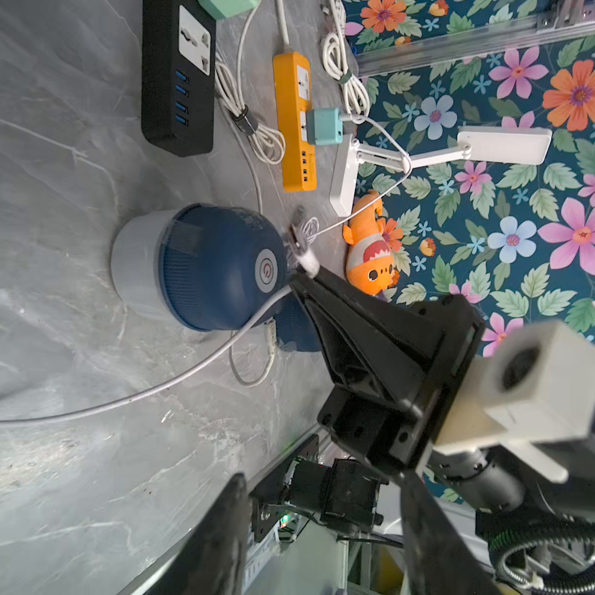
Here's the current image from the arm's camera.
The gap from the gripper tips to the navy blue domed meat grinder @ (201, 262) is around one hundred fifty-seven millimetres.
